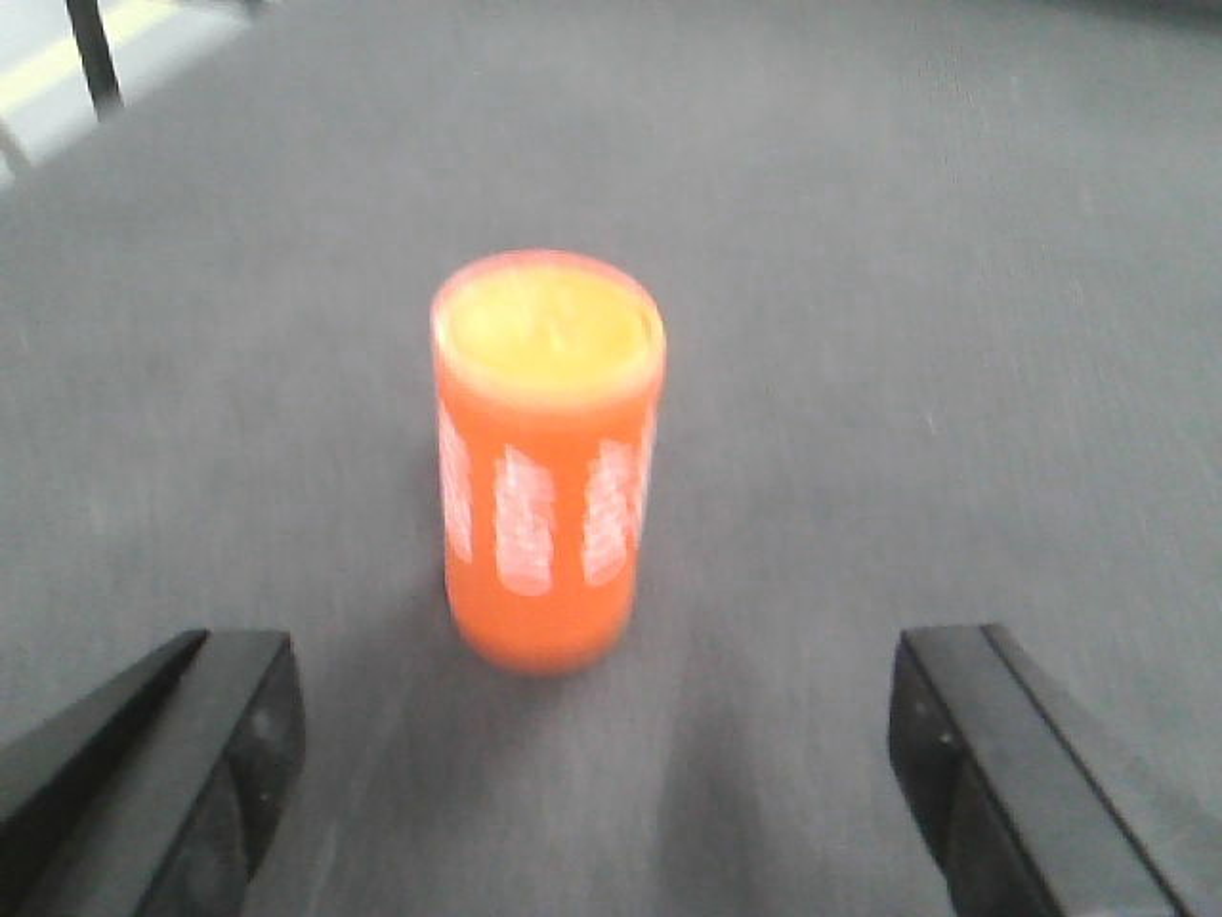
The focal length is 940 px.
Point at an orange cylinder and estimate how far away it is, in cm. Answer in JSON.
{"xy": [548, 339], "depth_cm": 15.7}
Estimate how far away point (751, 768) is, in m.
0.19
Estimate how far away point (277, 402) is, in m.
0.26
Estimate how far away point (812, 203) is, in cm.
37.2
